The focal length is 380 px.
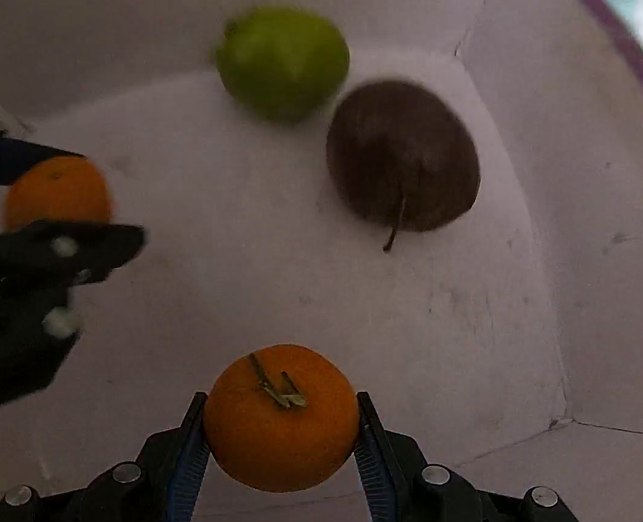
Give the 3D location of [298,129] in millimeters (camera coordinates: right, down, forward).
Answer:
(-11, -69, 187)

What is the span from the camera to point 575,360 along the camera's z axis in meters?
0.165

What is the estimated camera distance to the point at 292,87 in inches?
6.21

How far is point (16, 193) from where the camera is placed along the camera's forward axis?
0.291 ft

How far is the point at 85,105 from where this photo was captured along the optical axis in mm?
181

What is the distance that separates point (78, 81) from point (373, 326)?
8.56 inches

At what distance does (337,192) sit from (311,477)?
0.427 feet

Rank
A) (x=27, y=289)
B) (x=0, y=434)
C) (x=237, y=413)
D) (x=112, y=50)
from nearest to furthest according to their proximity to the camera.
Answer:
1. (x=27, y=289)
2. (x=237, y=413)
3. (x=0, y=434)
4. (x=112, y=50)

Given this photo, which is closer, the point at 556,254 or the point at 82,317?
the point at 82,317

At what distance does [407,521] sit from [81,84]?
0.255m

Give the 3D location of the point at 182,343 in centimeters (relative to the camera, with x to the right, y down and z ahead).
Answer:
(-6.2, 3.6, 15.6)

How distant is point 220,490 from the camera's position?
0.467 feet

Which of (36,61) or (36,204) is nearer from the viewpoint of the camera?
(36,204)

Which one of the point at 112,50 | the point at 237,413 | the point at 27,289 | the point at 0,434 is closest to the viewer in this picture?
the point at 27,289

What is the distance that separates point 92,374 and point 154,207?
0.087 meters

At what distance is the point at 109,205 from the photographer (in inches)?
4.40

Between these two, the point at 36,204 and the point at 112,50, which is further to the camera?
the point at 112,50

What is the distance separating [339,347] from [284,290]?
0.036 m

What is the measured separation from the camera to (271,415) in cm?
8.7

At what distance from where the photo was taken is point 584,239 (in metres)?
0.154

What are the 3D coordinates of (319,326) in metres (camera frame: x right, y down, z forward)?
(-0.001, 0.029, 0.164)

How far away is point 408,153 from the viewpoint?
0.133 m

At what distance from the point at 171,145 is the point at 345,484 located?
18.9 cm
